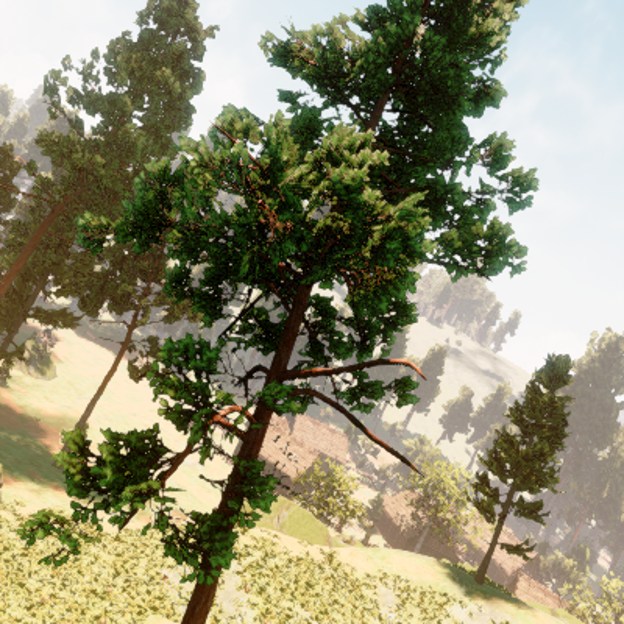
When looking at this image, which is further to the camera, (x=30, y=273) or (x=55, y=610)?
(x=30, y=273)

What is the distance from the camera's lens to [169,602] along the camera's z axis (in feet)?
84.4

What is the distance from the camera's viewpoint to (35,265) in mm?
49081

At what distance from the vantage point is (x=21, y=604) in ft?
72.2

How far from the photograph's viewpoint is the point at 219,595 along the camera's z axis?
90.0ft

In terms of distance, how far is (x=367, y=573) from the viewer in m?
35.6

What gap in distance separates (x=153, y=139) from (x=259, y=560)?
3329 cm

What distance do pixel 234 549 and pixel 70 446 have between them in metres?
26.0

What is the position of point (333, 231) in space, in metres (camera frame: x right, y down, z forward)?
(0.36, -1.56, 9.40)

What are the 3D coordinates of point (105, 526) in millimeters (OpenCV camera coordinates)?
(-14330, 14497, 34644)

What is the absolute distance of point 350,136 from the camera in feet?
26.4

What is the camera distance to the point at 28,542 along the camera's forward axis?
22.6ft

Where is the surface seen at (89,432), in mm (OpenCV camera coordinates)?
(-27570, 14615, 60624)

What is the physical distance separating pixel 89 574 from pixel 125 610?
3506 mm

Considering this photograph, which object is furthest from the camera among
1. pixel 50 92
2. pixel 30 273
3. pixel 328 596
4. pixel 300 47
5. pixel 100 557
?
pixel 30 273

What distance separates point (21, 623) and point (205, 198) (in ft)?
65.4

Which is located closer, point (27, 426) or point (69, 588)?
point (69, 588)

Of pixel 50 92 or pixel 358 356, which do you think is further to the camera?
pixel 50 92

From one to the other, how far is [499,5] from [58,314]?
47500mm

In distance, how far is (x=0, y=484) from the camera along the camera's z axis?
31.2 m

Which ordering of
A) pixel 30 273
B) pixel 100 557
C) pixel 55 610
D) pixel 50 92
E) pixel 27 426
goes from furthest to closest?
pixel 27 426
pixel 30 273
pixel 50 92
pixel 100 557
pixel 55 610

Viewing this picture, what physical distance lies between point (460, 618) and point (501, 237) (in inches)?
1192

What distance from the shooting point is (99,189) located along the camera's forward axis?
3700 centimetres
